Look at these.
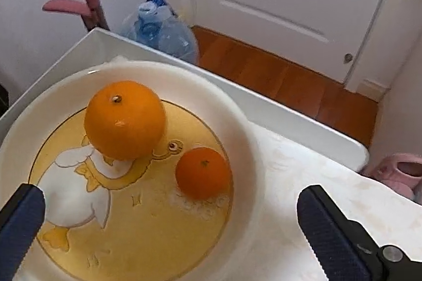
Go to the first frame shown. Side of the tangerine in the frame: left.
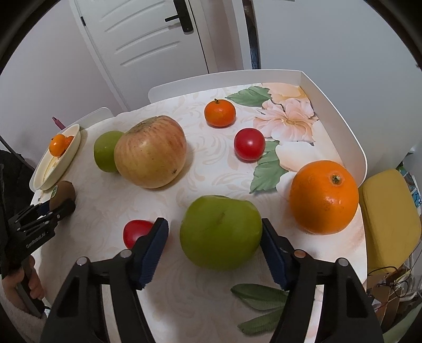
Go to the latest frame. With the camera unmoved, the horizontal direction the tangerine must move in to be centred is left.
